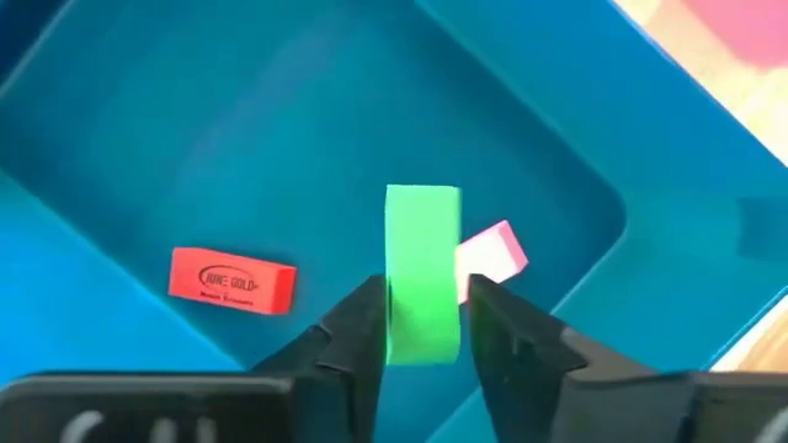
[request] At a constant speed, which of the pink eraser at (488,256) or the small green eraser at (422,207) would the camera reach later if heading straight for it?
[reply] the pink eraser
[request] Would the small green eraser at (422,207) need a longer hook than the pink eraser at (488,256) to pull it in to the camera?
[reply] no
